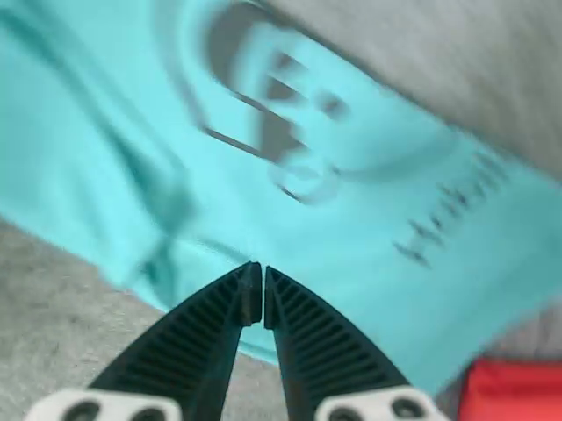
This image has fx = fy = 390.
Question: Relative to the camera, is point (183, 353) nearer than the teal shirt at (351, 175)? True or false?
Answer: true

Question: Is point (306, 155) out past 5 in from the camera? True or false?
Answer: true

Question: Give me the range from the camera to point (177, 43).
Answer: around 6.6 in

